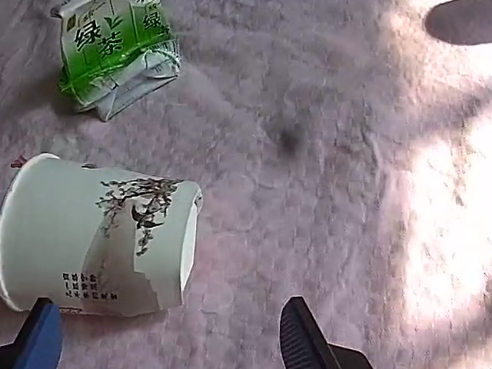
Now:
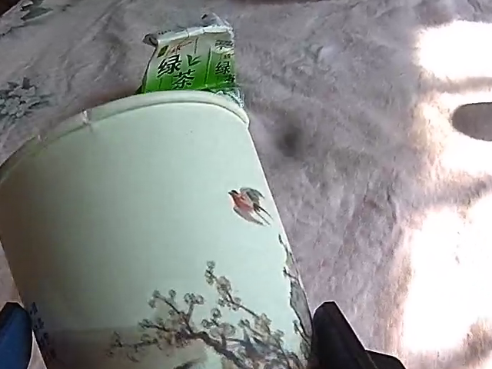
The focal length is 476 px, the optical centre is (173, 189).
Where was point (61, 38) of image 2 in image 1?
out of view
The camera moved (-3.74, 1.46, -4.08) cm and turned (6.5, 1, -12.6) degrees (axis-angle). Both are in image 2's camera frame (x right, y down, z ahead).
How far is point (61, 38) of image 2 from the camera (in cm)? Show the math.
Same point in image 1: out of view, so can't triangulate
Estimated depth ≈ 49.8 cm
